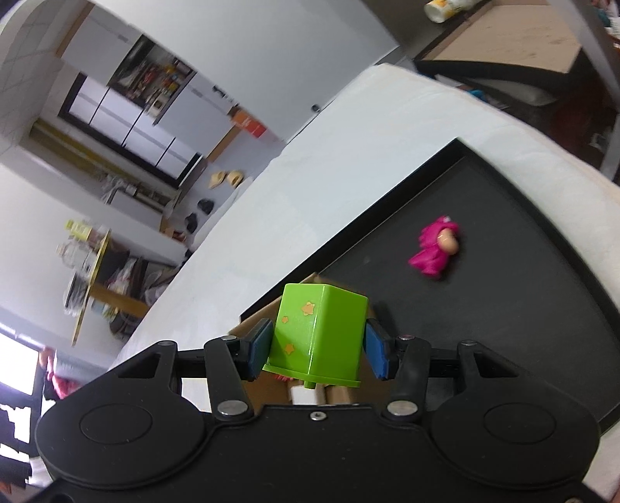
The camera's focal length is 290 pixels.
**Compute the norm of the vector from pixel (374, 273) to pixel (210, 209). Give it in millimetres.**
1872 mm

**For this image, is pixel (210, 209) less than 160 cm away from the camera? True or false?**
false

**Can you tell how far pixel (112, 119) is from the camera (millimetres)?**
Around 2166 mm.

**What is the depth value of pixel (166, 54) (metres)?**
About 1.931 m.

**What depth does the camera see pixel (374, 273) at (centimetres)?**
It's about 32.2 cm away.

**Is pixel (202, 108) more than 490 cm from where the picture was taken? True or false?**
false

